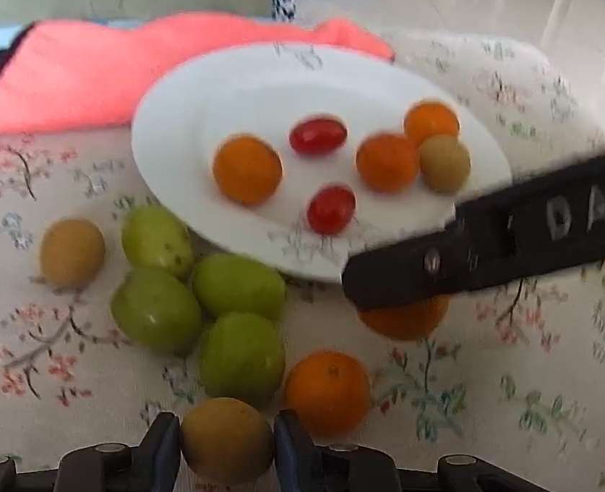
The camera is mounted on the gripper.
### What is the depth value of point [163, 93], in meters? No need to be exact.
0.29 m

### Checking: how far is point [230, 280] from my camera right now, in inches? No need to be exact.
8 in

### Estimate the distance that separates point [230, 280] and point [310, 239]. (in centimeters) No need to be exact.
5 cm

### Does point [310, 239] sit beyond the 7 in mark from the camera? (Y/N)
Y

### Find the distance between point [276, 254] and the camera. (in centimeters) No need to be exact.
22 cm

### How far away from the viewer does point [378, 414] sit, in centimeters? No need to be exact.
19 cm

